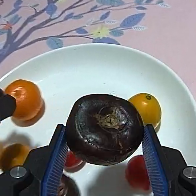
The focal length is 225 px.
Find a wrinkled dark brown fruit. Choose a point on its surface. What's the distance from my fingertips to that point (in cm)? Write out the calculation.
Where the fingertips would meet: pixel (108, 135), depth ≈ 12.9 cm
Wrinkled dark brown fruit: pixel (104, 135), depth ≈ 11.0 cm
Ahead = object depth − fingertip depth = 11.0 − 12.9 = -1.9 cm
Right of the fingertips ≈ -0.2 cm
Down from the fingertips ≈ -0.5 cm
Straight-line distance = √(ahead² + right² + down²) = √((-1.9)² + (-0.2)² + (-0.5)²) = 2.0 cm
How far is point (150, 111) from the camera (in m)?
0.196
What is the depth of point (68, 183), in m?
0.173
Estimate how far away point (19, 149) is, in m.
0.189
